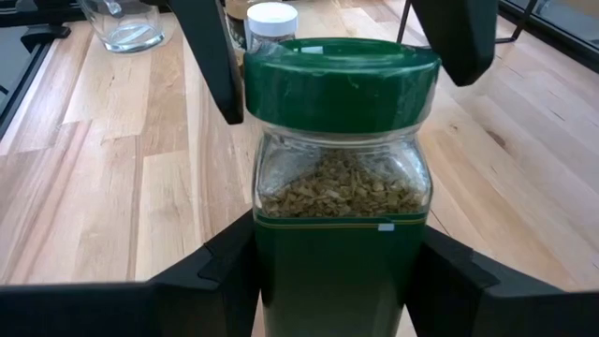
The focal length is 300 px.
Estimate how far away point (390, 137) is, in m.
0.063
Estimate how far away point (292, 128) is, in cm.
6.2
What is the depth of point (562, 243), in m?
0.241
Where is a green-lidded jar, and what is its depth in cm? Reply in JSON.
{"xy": [340, 92], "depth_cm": 5.6}
